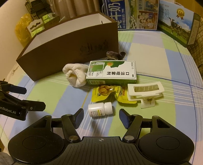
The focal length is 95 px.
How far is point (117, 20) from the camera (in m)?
0.381
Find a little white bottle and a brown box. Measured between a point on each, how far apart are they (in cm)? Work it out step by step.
Little white bottle: pixel (100, 109), depth ≈ 18.2 cm
Brown box: pixel (71, 50), depth ≈ 25.8 cm
Gap in the image plane ≈ 17.6 cm
Depth gap = 25.8 - 18.2 = 7.6 cm
Total distance = sqrt(gap in the image plane^2 + depth gap^2) = sqrt(17.6^2 + 7.6^2) = 19.2 cm
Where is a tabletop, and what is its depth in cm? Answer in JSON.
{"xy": [152, 53], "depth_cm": 29.5}
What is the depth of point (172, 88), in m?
0.206
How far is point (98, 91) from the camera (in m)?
0.216
